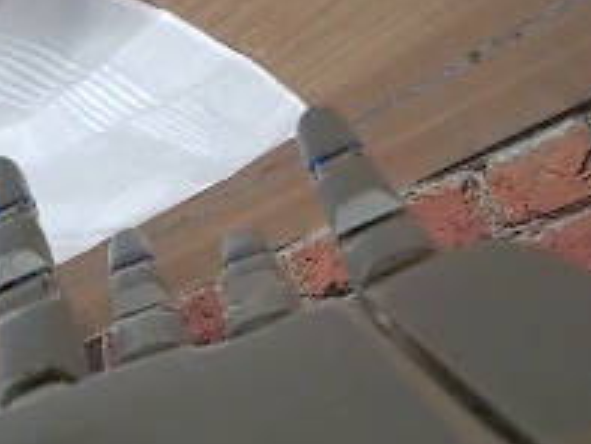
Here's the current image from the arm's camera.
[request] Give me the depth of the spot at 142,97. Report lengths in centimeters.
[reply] 31.2 cm.
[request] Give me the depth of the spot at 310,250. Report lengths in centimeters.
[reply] 79.2 cm.
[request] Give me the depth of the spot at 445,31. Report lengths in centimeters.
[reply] 40.8 cm.
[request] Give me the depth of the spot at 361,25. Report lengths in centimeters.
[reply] 35.3 cm.
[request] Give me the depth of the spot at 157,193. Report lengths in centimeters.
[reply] 45.5 cm.
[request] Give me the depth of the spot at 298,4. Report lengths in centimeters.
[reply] 30.4 cm.
